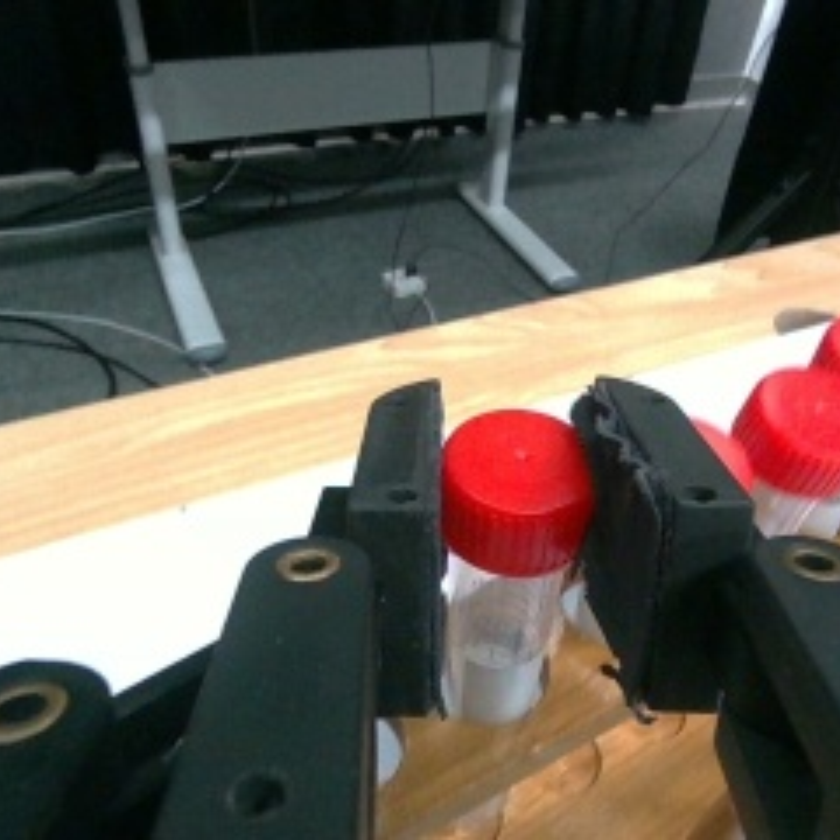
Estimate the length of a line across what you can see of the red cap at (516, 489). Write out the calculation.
Real span ~ 2.2 cm
Opposite edges: (516, 411), (516, 575)
Span in pixels = 575 - 411 = 164 px
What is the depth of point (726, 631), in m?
0.075
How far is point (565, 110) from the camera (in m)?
2.292
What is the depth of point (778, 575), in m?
0.069
